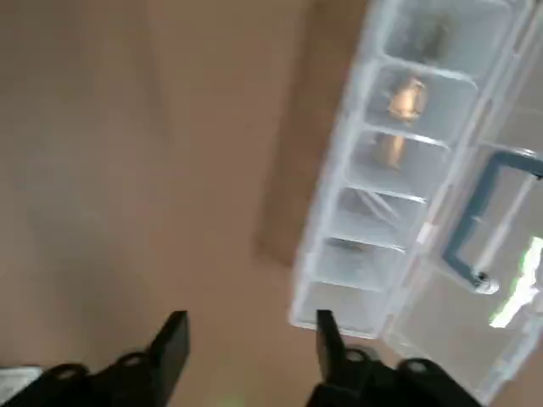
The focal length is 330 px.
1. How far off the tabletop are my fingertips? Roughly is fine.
The tips are 0.27 meters up.
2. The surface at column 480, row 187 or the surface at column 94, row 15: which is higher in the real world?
It's the surface at column 480, row 187.
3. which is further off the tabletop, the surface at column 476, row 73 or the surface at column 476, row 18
It's the surface at column 476, row 73.
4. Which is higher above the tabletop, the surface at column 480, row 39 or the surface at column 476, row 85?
It's the surface at column 476, row 85.
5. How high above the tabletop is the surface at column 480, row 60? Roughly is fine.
It's 0.08 meters up.
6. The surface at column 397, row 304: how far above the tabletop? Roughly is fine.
It's 0.11 meters up.
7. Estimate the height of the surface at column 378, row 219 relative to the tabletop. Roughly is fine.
It's 0.07 meters up.
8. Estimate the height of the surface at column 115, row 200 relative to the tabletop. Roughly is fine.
It's 0.00 meters up.
